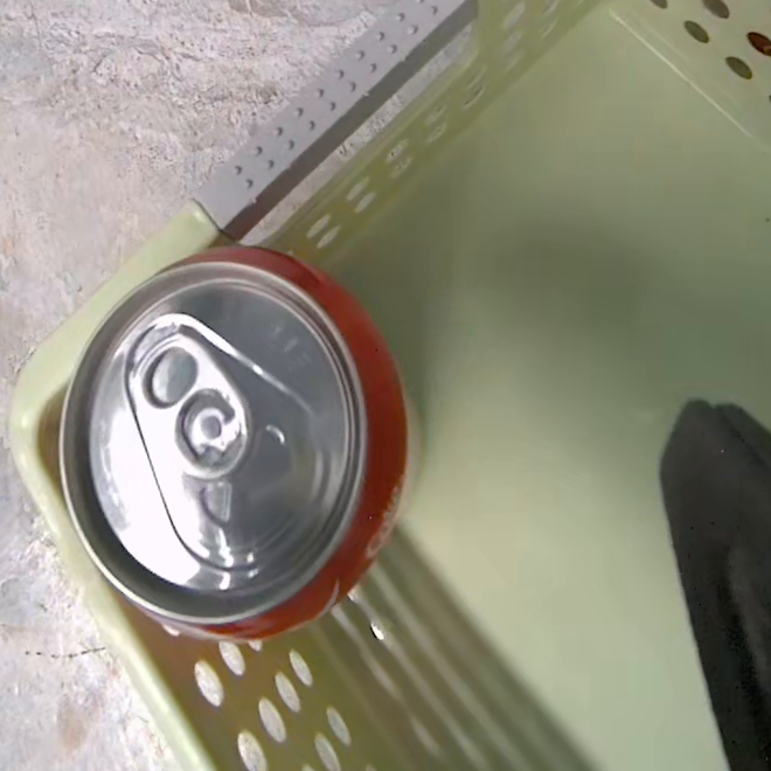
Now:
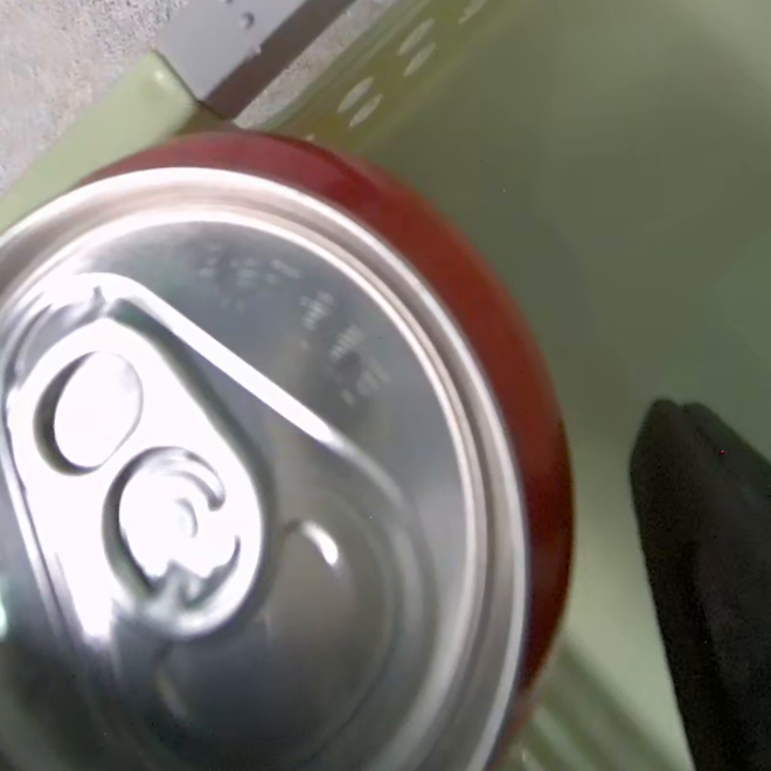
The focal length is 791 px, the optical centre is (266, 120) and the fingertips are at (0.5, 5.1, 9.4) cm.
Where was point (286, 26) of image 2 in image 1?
[274, 183]
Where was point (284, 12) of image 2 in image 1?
[272, 176]
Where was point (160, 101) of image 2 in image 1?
[198, 229]
